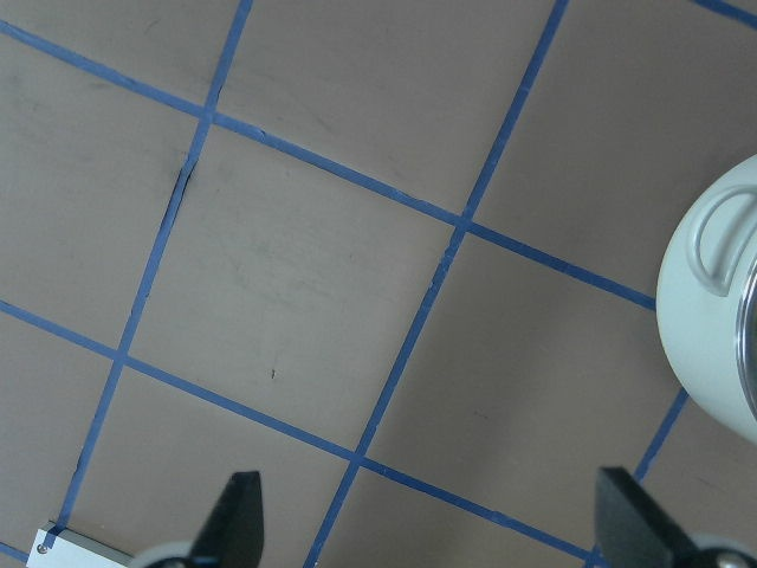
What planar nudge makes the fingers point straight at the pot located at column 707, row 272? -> 21.0 cm to the right, 4.4 cm up.
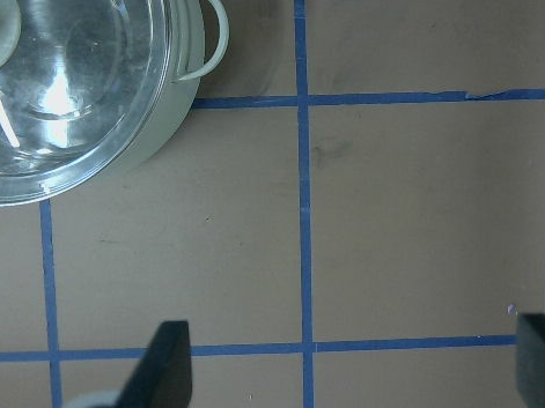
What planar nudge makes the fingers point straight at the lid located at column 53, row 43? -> 22.5 cm to the left, 10.4 cm up.
